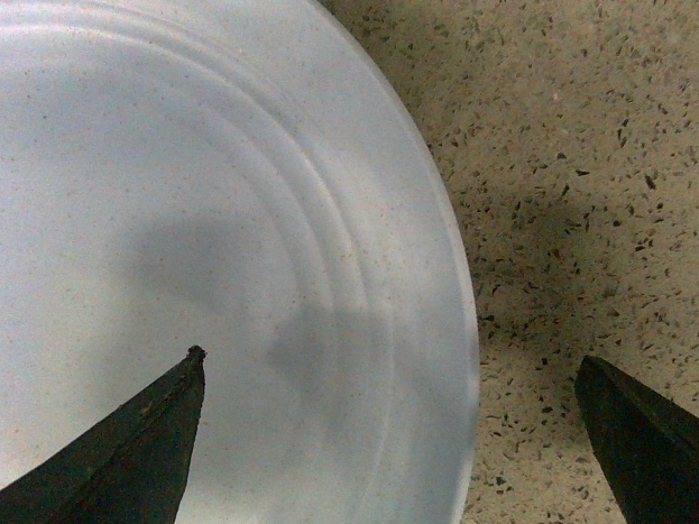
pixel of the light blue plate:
(193, 240)
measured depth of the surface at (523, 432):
5 inches
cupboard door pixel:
not visible
